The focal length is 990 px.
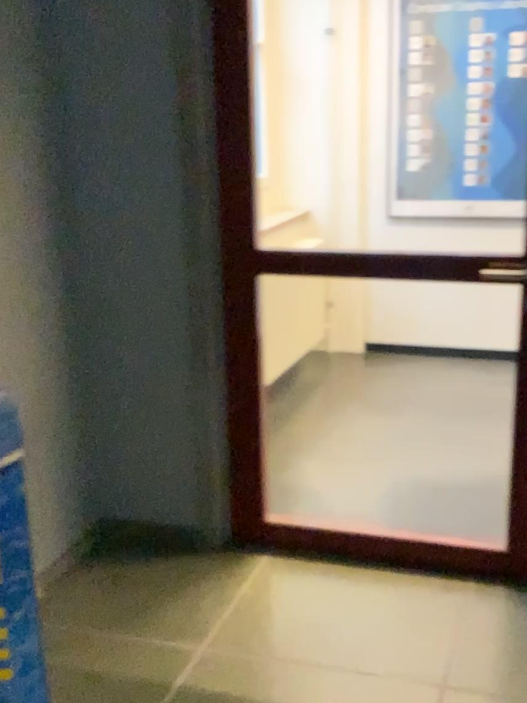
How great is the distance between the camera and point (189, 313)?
11.2 ft

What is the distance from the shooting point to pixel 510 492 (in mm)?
3186

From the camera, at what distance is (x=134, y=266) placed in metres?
3.44

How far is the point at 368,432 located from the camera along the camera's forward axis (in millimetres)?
4838

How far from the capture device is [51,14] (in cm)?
320

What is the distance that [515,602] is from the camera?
3144mm

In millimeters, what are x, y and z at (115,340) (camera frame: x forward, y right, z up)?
(3520, -524, 39)

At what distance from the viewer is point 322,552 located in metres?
3.47

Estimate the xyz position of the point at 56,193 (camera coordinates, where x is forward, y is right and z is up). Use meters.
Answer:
(3.27, -0.68, 0.52)

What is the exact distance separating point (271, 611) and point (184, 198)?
1.39 metres

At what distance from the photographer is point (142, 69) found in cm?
325

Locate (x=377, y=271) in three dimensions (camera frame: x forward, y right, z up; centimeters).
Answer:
(332, 38, 27)

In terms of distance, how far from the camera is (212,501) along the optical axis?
11.6 feet

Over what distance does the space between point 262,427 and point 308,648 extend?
73.9 inches
